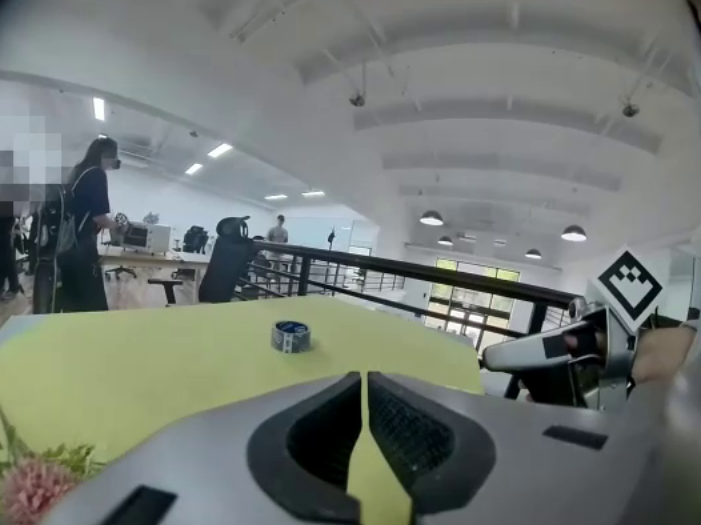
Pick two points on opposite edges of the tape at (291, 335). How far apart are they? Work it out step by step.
True size ≈ 8.6 cm
Edge pixels: (272, 337), (311, 337)
Apparent size = 311 - 272 = 39 px
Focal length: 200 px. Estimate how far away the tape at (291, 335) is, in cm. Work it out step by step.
Depth = focal length * true size / apparent size = 200 * 8.6 / 39 = 44.1 cm
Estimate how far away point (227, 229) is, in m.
1.19
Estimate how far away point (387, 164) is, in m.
4.45
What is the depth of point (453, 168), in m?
3.94
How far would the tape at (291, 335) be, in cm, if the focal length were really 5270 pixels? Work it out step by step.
Depth = focal length * true size / apparent size = 5270 * 8.6 / 39 = 1162.1 cm
